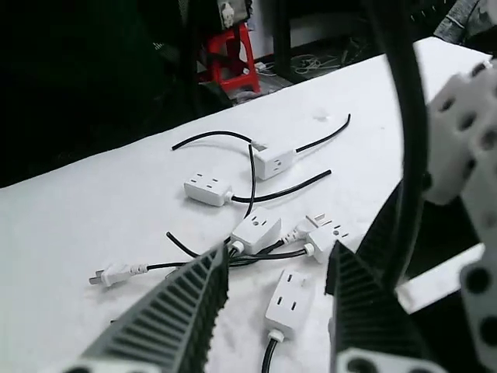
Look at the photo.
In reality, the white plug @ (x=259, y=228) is 34 mm wide.
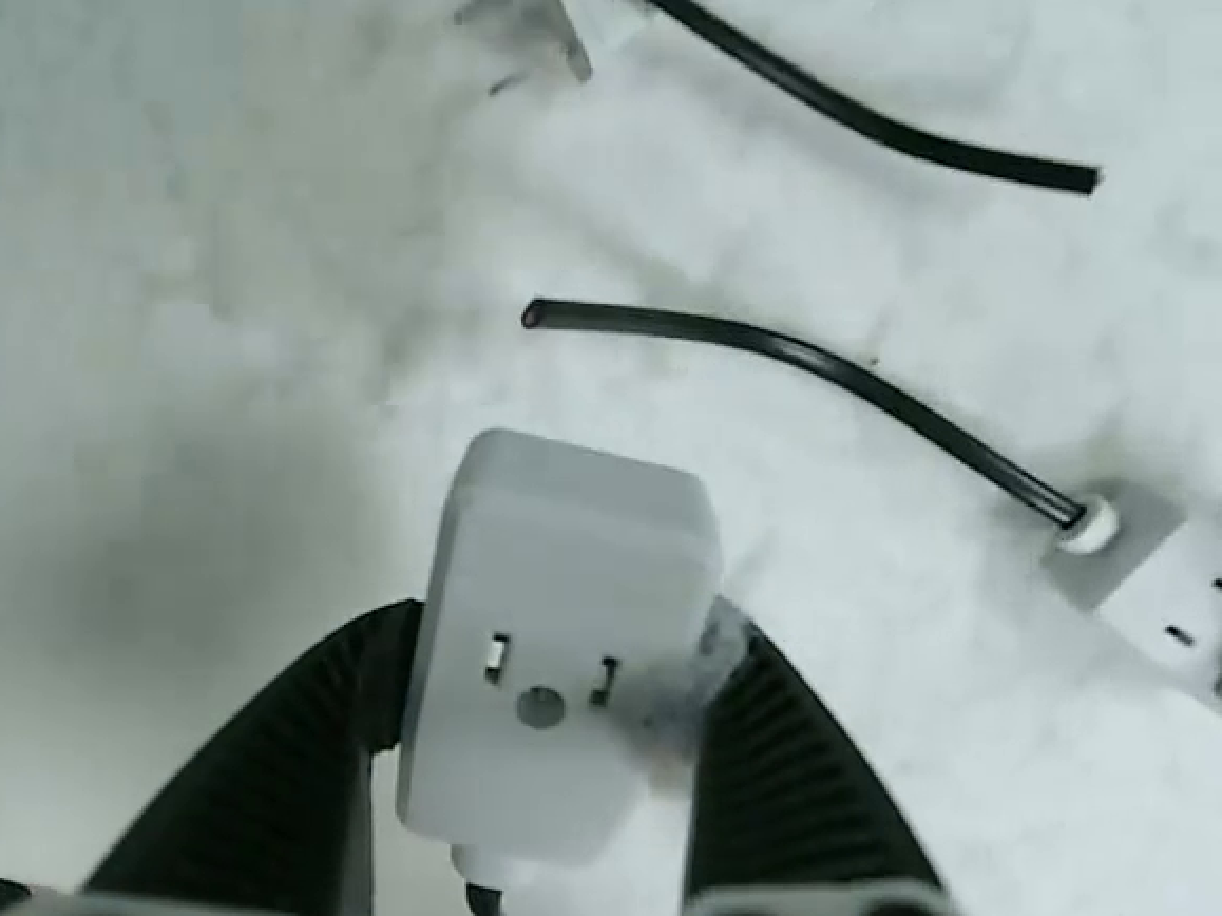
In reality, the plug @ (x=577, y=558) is 29 mm wide.
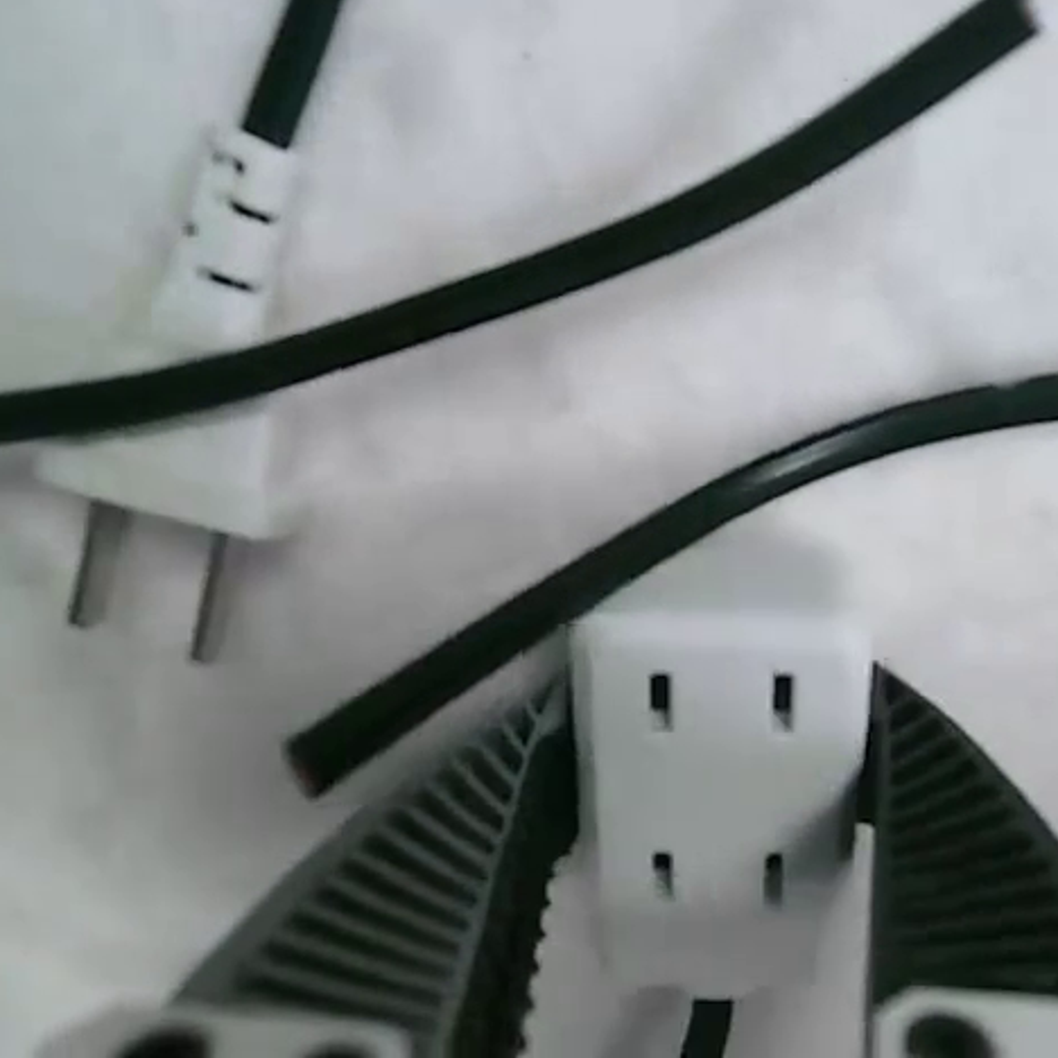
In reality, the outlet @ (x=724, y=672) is 29 mm wide.
